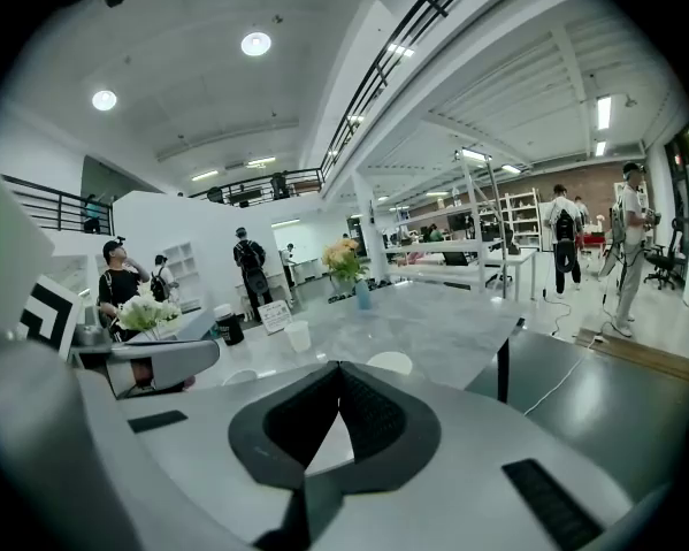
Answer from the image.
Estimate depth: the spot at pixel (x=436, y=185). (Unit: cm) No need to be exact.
About 221 cm.

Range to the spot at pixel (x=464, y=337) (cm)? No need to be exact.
37 cm, roughly.

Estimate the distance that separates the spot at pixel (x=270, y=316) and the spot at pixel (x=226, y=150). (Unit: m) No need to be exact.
My estimate is 6.85 m.

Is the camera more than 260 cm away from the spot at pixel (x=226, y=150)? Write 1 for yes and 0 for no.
1

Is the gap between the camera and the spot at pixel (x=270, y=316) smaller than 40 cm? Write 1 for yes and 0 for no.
0

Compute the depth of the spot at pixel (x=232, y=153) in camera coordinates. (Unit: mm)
About 4636 mm from the camera.

